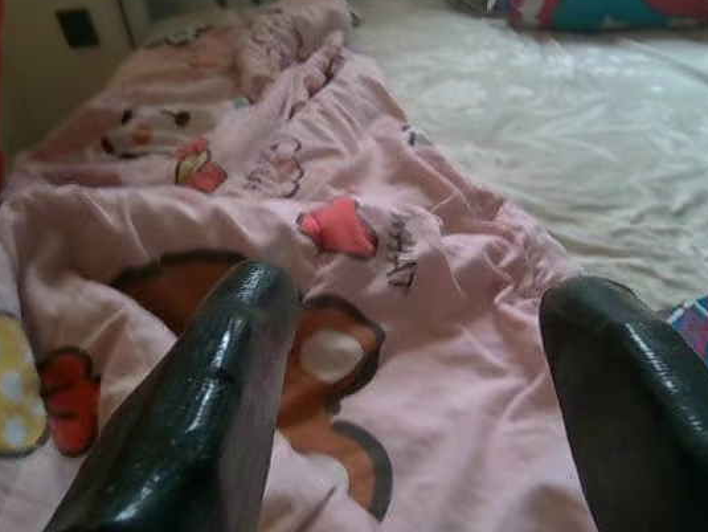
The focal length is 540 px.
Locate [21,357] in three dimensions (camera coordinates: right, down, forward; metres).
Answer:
(-0.156, 0.043, 0.258)

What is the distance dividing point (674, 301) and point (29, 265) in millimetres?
457

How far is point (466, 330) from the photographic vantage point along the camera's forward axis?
0.394m

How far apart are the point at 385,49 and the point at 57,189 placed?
0.812m

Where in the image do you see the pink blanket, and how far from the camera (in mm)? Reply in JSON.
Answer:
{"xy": [351, 294], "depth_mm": 377}

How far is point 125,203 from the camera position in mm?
326

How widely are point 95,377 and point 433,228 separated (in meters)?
0.256

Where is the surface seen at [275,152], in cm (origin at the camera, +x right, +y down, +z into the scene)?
(-8.3, -11.9, 57.0)

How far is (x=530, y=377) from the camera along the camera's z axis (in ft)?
1.155

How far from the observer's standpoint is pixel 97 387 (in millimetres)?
276

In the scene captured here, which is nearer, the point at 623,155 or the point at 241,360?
the point at 241,360

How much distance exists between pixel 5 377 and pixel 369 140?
444mm

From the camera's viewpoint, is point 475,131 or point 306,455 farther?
point 475,131

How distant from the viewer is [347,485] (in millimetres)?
299

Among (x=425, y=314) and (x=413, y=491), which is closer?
(x=413, y=491)

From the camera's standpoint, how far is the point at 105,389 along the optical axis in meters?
0.267

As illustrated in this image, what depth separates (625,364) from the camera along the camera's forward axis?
0.069 meters

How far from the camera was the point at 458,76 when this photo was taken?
870mm
